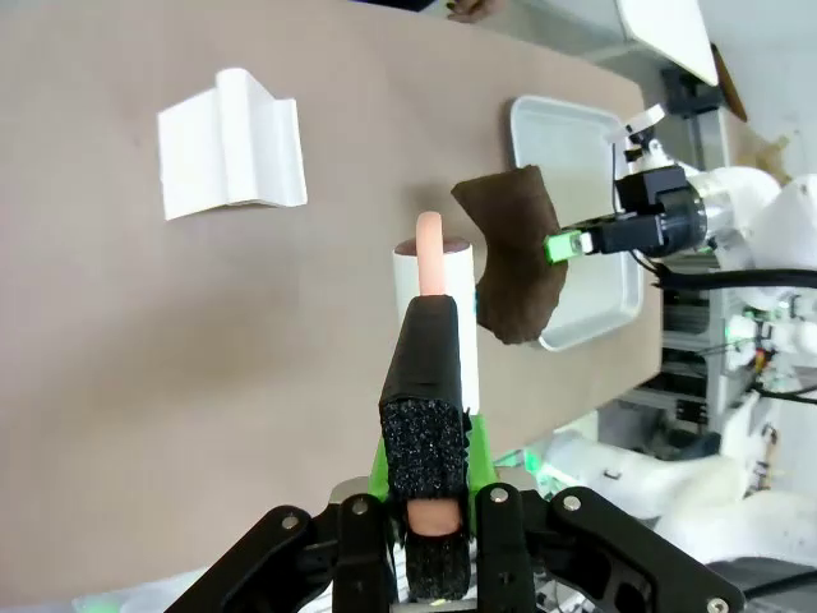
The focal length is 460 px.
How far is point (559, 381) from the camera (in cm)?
71.0
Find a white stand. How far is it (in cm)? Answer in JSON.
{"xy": [227, 141], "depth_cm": 31.4}
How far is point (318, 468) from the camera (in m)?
0.48
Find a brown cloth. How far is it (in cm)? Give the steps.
Location: (508, 204)
Edges: (498, 174), (531, 340)
Size in the image = √((531 − 498)² + (340 − 174)²) = 169 px
Real size ≈ 15.3 cm
Distance = focal length × real size / size in the image = 460 × 15.3 / 169 = 41.6 cm
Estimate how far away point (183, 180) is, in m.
0.35
